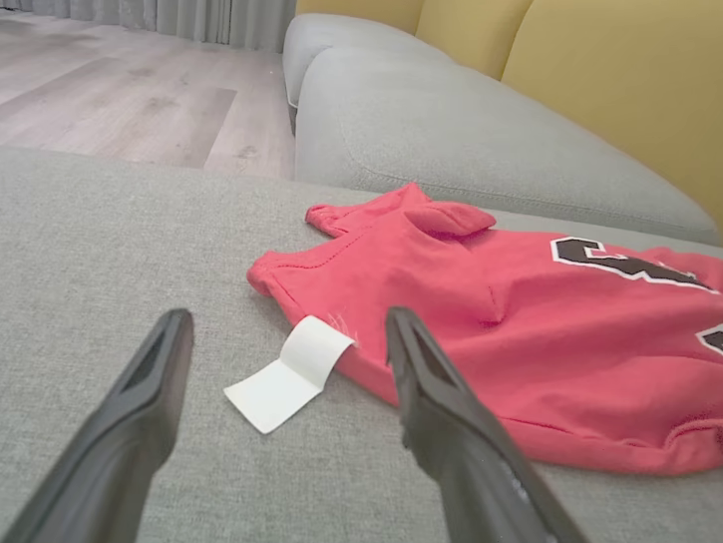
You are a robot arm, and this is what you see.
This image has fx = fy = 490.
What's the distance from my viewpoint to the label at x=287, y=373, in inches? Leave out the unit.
8.1
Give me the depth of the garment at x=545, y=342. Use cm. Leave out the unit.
22.7
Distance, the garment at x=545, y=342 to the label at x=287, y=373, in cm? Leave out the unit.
11.4
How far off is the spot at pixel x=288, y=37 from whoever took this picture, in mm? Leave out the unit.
2307
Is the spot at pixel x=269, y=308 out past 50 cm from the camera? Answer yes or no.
no
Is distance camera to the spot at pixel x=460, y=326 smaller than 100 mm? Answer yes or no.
no
